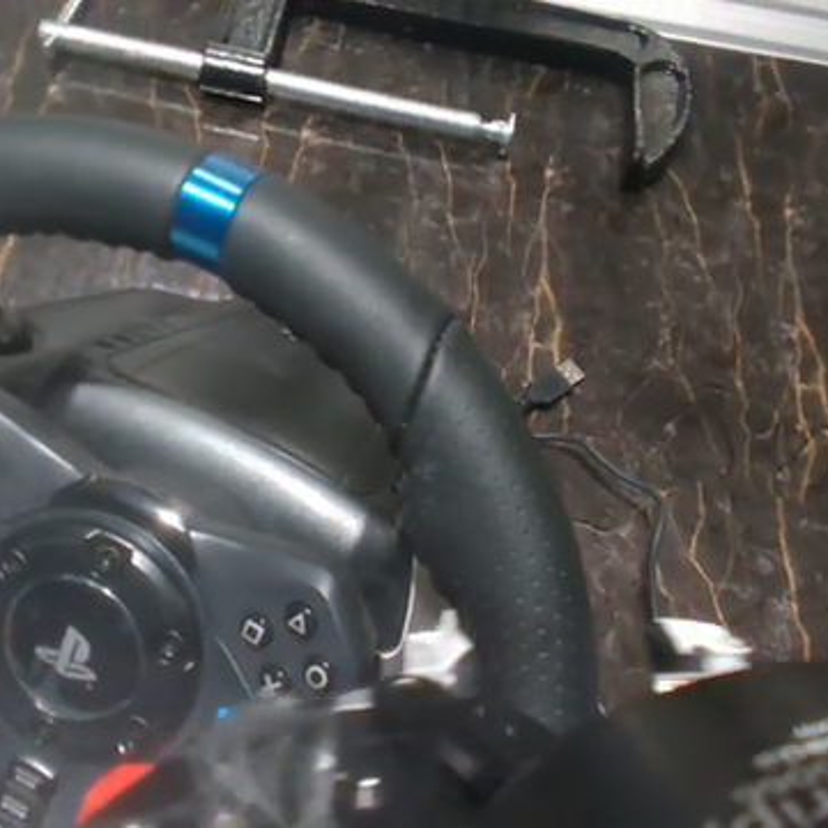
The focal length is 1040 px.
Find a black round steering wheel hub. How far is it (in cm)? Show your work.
Location: (81, 608)
Opposite edges: (83, 511), (83, 757)
Size in the image = 757 − 511 = 246 px
Physical size ≈ 7.0 cm
Depth = focal length × physical size / size in the image = 1040 × 7.0 / 246 = 29.6 cm
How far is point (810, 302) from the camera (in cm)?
61.3
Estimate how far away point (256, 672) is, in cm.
27.3
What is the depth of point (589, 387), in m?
0.558
